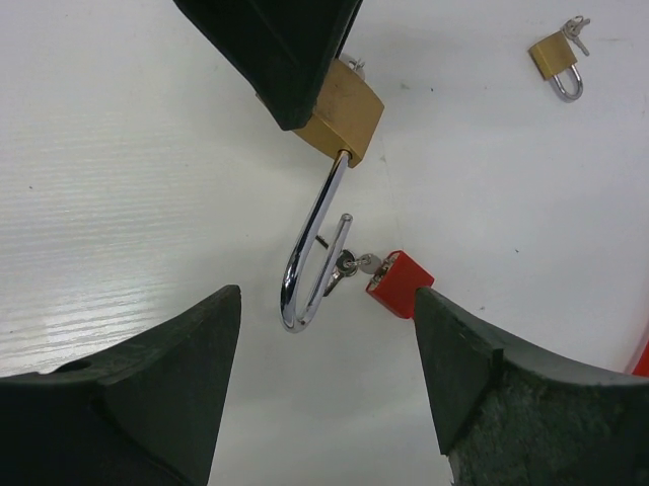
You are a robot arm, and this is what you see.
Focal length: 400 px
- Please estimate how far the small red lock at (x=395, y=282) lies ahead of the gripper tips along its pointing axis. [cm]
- 6.1 cm.
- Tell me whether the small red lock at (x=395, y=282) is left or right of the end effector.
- Right, that's it.
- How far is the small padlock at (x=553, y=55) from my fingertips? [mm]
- The gap is 318 mm.
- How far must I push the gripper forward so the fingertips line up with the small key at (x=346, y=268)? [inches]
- The small key at (x=346, y=268): 2.8 in.
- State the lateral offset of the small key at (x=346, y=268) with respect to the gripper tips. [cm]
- I'd say 1.2 cm right.
